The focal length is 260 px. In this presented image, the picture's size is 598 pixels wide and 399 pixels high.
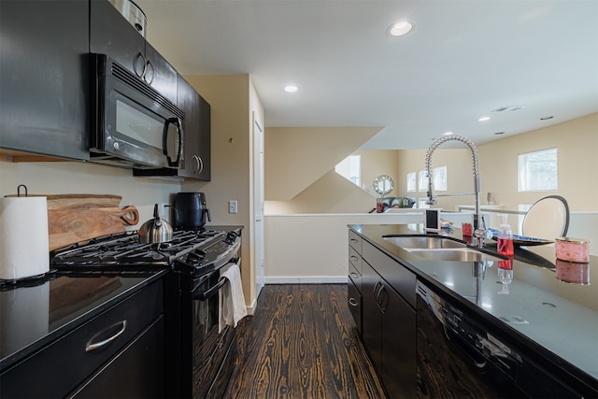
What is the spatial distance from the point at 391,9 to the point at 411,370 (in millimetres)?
1989

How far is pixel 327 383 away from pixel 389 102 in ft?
9.92

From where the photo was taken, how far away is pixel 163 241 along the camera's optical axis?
1.44m

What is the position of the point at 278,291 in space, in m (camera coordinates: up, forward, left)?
(-1.15, 3.23, 0.25)

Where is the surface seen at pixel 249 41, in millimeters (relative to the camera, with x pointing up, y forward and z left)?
(1207, 1969, 382)

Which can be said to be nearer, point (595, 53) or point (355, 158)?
point (595, 53)

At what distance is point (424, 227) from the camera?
195cm

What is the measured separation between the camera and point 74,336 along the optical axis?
650 millimetres

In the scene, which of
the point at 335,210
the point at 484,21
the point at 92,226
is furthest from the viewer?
the point at 335,210

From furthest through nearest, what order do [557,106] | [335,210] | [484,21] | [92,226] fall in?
[335,210] → [557,106] → [484,21] → [92,226]

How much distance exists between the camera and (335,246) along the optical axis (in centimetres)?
351

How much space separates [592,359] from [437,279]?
43 centimetres

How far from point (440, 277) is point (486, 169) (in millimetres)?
6453

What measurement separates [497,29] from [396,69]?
761 millimetres

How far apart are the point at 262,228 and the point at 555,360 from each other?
291 cm

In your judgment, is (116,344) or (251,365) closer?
(116,344)

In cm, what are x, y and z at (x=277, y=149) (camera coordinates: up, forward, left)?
(83, 432, 37)

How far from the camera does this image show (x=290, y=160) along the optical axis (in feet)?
14.1

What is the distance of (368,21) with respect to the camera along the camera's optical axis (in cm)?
173

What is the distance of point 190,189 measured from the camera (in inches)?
99.0

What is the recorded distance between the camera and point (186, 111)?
195 cm

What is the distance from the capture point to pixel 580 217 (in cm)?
331
